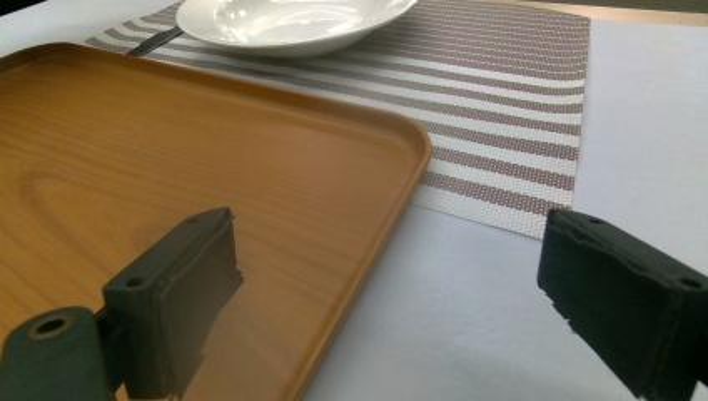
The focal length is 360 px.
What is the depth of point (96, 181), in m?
0.201
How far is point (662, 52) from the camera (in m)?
0.268
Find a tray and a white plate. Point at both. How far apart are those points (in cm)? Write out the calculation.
Tray: at (144, 142), depth: about 22.4 cm
White plate: at (276, 29), depth: about 34.2 cm
Difference across the image: about 13.8 cm
Depth difference = 34.2 - 22.4 = 11.8 cm
Total distance = sqrt(difference across the image^2 + depth difference^2) = sqrt(13.8^2 + 11.8^2) = 18.2 cm
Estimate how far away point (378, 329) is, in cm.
13.8
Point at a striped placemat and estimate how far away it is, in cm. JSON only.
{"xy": [473, 65], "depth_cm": 27.1}
